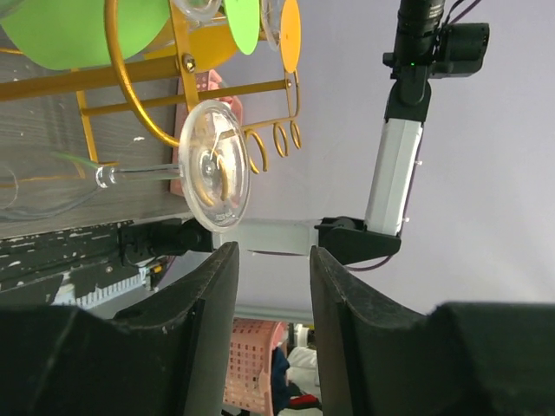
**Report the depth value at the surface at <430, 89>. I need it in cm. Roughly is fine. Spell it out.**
forty-nine centimetres

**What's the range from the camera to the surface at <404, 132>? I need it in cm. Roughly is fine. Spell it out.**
fifty-one centimetres

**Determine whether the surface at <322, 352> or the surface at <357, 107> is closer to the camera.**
the surface at <322, 352>

